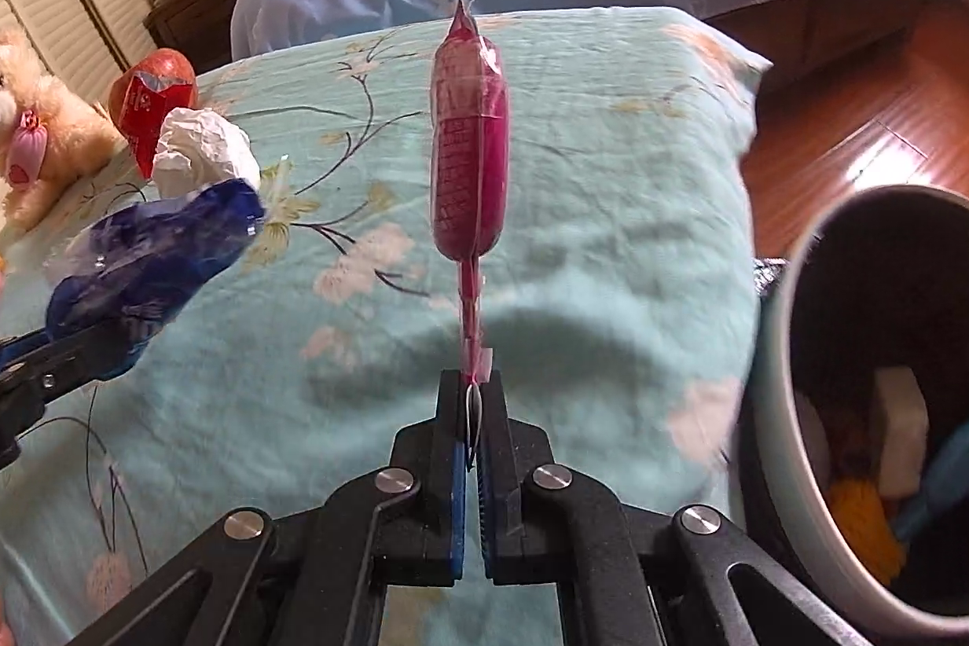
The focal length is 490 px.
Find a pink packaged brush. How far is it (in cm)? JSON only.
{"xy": [467, 79], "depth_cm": 9.0}
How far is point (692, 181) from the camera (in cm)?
17.4
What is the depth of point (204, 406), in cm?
16.8
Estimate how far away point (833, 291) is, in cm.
18.0
